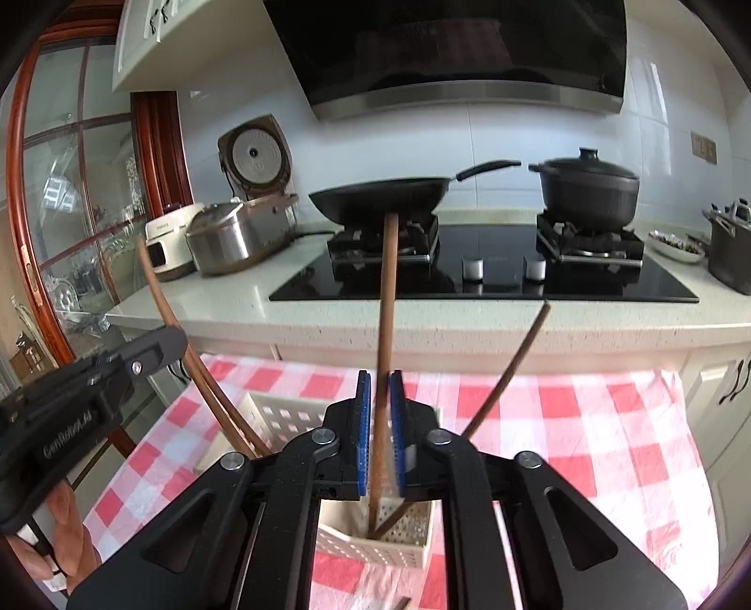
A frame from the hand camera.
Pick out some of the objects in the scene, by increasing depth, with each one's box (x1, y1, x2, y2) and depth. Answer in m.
1. black cooking pot: [529, 148, 640, 231]; 0.390 m
2. black gas stove: [269, 214, 698, 303]; 0.481 m
3. black frying pan: [309, 160, 521, 231]; 0.515 m
4. silver rice cooker: [186, 194, 298, 275]; 0.648 m
5. white kitchen appliance: [146, 203, 205, 282]; 0.753 m

